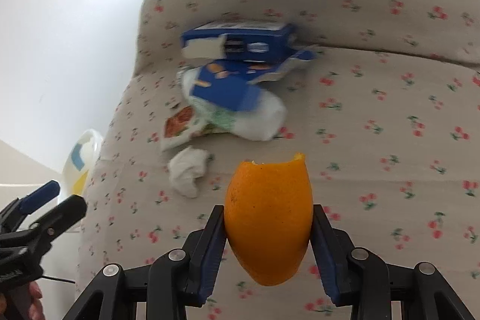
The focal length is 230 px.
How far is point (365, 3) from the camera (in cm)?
14.6
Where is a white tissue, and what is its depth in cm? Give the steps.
Location: (188, 165)
Edges: (180, 194), (191, 147)
Size in pixels = √((191 - 180)² + (194 - 147)²) = 48 px
Actual size ≈ 4.2 cm
Distance = focal length · actual size / size in pixels = 230 · 4.2 / 48 = 20.1 cm
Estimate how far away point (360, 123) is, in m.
0.17
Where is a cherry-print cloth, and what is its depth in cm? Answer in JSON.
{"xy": [430, 140], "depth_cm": 14.8}
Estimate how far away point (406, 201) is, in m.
0.14
